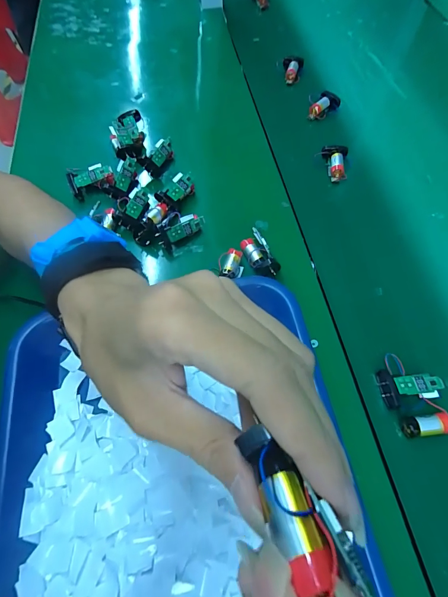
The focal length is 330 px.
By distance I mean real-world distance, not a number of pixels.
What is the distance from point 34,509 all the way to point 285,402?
242 millimetres

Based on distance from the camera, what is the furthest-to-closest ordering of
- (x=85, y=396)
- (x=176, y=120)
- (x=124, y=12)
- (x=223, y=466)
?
(x=124, y=12) > (x=176, y=120) > (x=85, y=396) > (x=223, y=466)

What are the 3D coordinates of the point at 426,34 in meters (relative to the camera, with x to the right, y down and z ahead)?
(0.364, -0.479, 0.545)

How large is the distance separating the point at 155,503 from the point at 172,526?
0.061 ft

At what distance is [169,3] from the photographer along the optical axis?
59.1cm

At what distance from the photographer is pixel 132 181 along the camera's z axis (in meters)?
0.385

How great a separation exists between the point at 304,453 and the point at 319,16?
0.760 m

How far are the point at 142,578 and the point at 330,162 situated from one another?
0.445 metres

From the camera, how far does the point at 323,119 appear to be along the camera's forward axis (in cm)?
46.9

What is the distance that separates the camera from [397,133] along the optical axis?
0.467 m

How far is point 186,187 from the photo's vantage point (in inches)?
14.79

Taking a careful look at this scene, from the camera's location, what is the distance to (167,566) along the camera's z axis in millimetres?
239

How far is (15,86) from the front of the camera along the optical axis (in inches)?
65.56

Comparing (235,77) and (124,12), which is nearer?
(235,77)

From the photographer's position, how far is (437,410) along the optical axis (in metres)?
0.304

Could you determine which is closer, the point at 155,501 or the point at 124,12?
the point at 155,501

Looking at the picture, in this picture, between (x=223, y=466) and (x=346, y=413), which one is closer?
(x=223, y=466)

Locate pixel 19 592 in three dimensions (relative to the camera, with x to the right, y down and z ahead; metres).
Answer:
(-0.130, 0.183, 0.235)

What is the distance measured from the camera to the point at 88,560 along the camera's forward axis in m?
0.247

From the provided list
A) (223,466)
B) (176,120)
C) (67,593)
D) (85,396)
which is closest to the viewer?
(223,466)

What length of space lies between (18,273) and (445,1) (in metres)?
0.892

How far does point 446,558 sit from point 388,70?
639mm

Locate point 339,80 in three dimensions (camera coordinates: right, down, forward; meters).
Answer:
(0.189, -0.362, 0.508)
